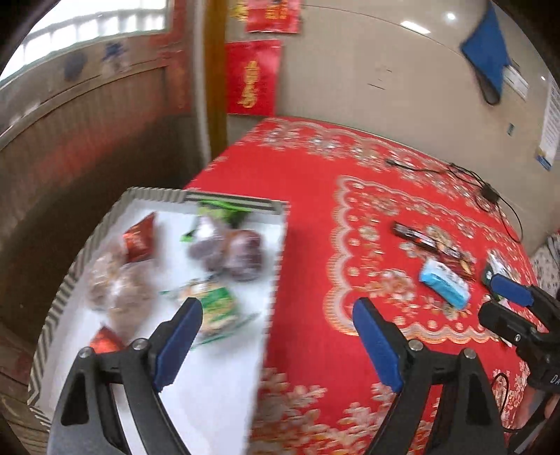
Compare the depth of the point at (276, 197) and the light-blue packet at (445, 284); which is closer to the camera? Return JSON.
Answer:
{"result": "light-blue packet at (445, 284)"}
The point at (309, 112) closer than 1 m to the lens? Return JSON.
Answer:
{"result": true}
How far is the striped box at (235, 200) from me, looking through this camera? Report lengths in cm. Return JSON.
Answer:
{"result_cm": 24.1}
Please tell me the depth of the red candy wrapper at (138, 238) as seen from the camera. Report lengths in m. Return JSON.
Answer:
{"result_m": 0.195}
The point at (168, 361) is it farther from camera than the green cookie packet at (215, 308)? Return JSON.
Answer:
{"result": false}
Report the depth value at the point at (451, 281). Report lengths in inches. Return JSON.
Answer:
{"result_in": 7.6}
